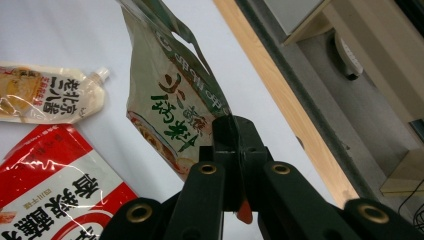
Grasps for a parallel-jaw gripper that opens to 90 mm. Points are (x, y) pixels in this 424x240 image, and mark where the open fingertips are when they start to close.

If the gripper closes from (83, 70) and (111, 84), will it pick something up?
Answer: Yes

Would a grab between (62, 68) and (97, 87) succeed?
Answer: No

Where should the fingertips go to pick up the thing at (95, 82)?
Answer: [[81, 64], [114, 89]]

